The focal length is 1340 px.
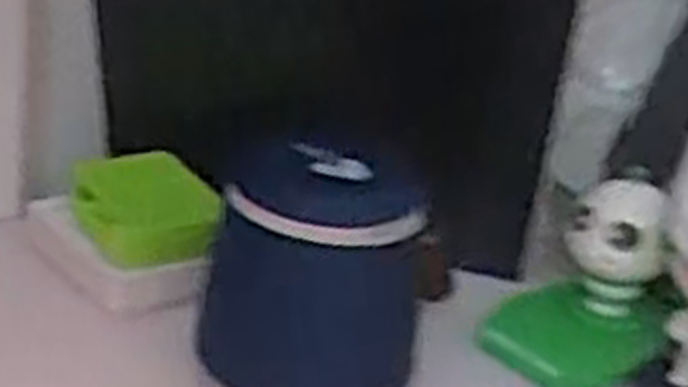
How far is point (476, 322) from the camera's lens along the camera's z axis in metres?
0.630

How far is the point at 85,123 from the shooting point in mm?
895

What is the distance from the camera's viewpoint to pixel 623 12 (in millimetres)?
616

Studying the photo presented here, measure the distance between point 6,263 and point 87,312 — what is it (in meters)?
0.053

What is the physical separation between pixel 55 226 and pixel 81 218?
0.056ft

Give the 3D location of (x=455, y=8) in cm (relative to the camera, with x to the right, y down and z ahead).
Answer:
(4.8, -8.1, 59.7)

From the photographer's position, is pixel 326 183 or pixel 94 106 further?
pixel 94 106

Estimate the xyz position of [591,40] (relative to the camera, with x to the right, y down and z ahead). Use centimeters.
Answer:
(10.9, -6.9, 62.0)

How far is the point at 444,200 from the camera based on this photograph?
66.3 cm

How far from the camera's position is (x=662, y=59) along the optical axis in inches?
25.65

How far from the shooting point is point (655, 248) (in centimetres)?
60.3

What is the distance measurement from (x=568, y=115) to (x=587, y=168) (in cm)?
3.9

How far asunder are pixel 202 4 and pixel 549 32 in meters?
0.221

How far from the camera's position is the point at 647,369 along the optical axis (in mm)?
621

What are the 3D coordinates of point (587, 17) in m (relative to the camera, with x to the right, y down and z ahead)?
(0.106, -0.077, 0.609)

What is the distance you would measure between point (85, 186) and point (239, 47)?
6.95 inches

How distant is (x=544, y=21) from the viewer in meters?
0.601

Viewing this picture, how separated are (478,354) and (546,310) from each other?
0.137 ft

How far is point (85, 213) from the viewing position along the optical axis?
61.6cm
